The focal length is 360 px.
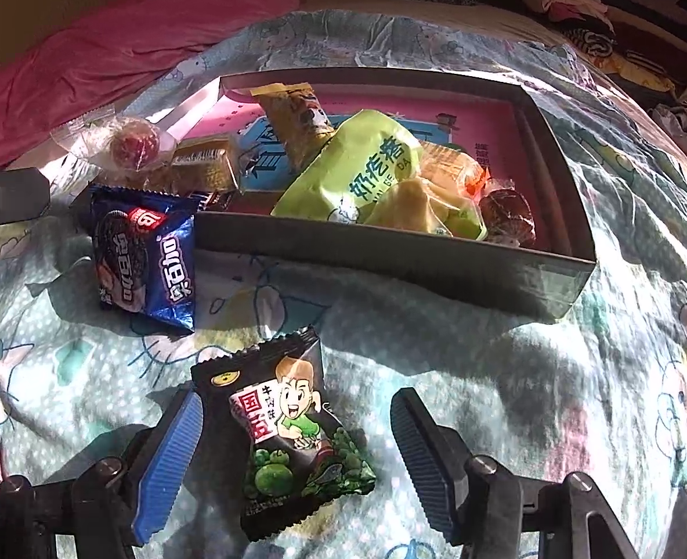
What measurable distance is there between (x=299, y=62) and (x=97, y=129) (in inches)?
13.41

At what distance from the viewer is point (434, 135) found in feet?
0.821

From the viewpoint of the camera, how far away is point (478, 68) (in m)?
0.410

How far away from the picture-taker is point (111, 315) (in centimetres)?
16.3

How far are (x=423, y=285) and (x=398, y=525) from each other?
101 mm

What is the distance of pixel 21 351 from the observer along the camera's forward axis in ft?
0.463

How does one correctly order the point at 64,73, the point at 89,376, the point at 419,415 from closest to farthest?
the point at 419,415
the point at 89,376
the point at 64,73

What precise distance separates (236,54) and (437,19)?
58.2cm

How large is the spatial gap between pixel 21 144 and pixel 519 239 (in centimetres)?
69.8

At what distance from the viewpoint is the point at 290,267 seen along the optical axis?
0.168 meters

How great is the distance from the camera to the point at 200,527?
10.2 cm

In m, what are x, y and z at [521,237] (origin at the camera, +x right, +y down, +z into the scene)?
(0.081, -0.020, 0.147)

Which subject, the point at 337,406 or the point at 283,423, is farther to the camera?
the point at 337,406

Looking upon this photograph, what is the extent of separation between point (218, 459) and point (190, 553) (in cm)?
4.2

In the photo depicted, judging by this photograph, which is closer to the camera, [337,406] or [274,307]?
[337,406]

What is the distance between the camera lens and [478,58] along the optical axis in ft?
1.415

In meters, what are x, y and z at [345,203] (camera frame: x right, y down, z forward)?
(0.001, -0.035, 0.161)

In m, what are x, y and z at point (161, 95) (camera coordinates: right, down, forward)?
(-0.246, -0.265, 0.406)

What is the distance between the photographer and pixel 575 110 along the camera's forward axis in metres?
0.328

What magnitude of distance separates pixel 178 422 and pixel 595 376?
165 mm

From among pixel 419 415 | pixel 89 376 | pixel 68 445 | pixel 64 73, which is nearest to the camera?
pixel 419 415

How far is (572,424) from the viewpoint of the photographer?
11.6 cm
